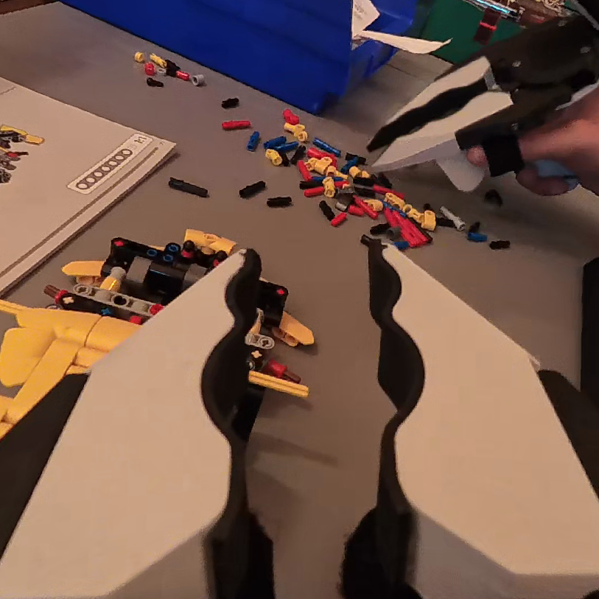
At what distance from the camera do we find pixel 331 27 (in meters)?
0.453

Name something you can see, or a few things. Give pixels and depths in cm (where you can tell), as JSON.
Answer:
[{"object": "worktop", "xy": [327, 367], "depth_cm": 29.2}, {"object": "part-built model", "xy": [151, 306]}]

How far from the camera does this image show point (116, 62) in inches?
19.06

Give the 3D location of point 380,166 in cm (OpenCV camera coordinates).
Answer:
(5.8, -9.3, 41.6)

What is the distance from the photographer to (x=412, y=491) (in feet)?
0.242

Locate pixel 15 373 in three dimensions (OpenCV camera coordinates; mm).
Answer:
(-79, 21, 170)

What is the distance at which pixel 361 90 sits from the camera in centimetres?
57.7

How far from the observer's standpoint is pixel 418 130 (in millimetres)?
432

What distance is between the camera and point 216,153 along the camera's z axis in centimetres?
41.9

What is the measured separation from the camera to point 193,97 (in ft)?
1.552

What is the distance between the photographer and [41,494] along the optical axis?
75mm
